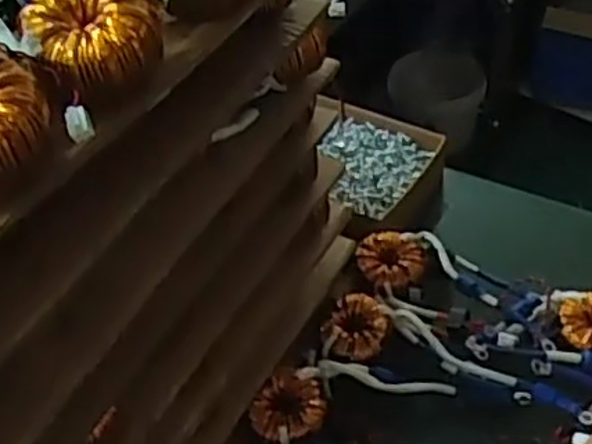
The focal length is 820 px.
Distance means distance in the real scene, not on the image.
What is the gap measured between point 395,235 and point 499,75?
4.242ft

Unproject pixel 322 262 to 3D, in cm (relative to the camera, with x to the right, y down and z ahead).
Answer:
(2.1, 3.3, 66.2)

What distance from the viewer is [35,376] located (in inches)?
15.30

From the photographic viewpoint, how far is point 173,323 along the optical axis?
476mm

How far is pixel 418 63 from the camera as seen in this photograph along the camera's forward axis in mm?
1820

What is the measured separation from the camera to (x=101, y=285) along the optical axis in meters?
0.41

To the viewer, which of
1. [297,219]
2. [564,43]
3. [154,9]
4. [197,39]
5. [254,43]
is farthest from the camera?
[564,43]

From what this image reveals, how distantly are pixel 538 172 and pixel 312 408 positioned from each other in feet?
4.72

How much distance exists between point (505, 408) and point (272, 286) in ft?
0.65

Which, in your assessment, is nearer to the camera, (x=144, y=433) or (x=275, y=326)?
(x=144, y=433)

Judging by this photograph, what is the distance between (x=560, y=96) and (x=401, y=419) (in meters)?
1.44

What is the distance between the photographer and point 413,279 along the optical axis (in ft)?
2.26

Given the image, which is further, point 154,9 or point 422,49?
point 422,49

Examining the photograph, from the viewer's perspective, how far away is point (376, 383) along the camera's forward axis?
62.2 centimetres

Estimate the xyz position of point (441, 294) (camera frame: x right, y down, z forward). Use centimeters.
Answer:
(12.1, 6.0, 68.1)

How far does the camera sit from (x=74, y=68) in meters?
0.35

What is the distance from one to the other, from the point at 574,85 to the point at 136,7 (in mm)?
1664

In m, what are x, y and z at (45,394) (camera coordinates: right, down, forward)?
(-0.118, 0.081, 0.389)

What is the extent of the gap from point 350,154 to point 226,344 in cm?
30.9

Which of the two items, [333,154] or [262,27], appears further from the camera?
[333,154]

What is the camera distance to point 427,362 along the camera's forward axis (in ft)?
2.11

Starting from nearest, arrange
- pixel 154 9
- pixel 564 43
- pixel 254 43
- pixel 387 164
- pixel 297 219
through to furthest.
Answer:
pixel 154 9 → pixel 254 43 → pixel 297 219 → pixel 387 164 → pixel 564 43

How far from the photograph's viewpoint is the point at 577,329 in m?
0.64
